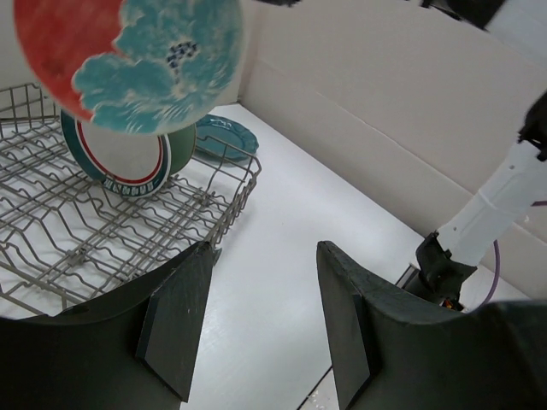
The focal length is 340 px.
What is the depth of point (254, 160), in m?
0.84
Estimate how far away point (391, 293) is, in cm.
8.5
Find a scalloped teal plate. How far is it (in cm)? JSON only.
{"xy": [224, 137], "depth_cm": 85.9}
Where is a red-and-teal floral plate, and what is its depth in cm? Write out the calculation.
Pixel: (128, 51)
Edge pixels: (29, 67), (236, 67)
Span in pixels = 236 − 29 = 207 px
Actual span ≈ 19.5 cm
Distance from the camera = focal length × actual span ÷ span in pixels = 340 × 19.5 ÷ 207 = 32.0 cm
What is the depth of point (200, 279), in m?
0.13
